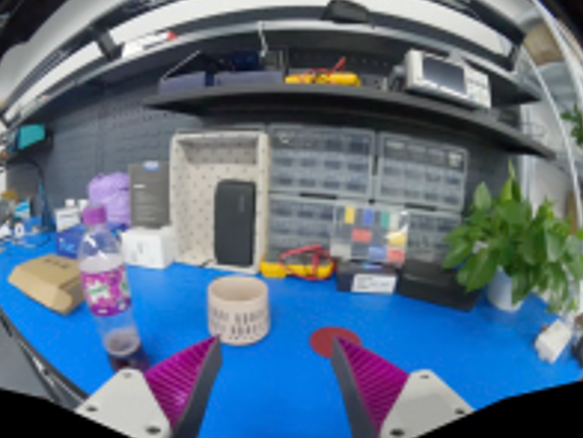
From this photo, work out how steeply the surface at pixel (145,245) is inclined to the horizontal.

Around 88°

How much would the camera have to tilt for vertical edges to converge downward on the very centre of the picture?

Around 78°

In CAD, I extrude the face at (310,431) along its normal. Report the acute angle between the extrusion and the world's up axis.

Around 0°

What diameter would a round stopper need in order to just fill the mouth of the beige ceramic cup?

Around 9 cm

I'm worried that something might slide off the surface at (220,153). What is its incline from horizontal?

Around 90°

